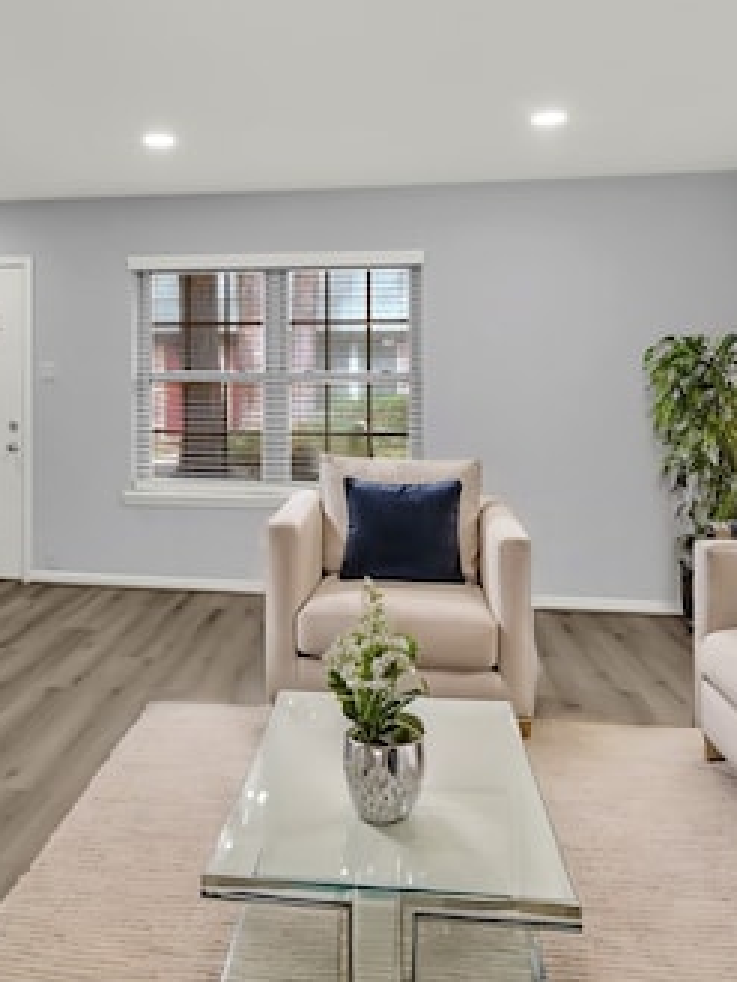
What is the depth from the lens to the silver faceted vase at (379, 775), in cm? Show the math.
Edges: (384, 744), (384, 827)
True size parallel to the image plane ≈ 16.9 cm
Size in the image = 827 - 744 = 83 px
Focal length ≈ 890 px
Depth = focal length × true size / size in the image = 890 × 16.9 / 83 = 181.2 cm
